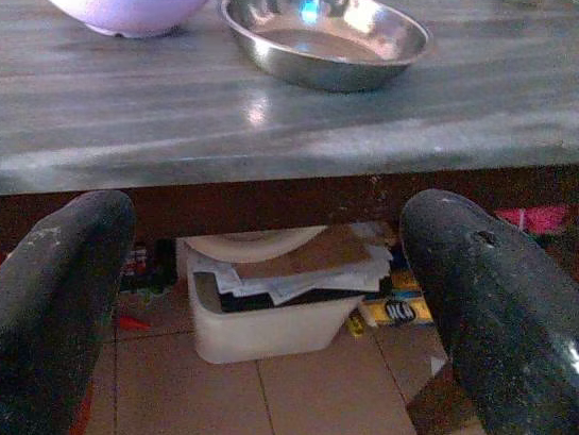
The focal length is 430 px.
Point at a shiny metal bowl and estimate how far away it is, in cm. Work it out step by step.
Location: (310, 36)
Endpoints: (229, 24), (419, 55)
Span in pixels = sqrt((419 - 229)**2 + (55 - 24)**2) = 193 px
Real span ~ 12.6 cm
Depth = focal length * real span / span in pixels = 430 * 12.6 / 193 = 28.1 cm
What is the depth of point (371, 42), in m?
0.31
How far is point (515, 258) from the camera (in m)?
0.07
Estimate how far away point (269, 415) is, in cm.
80.7
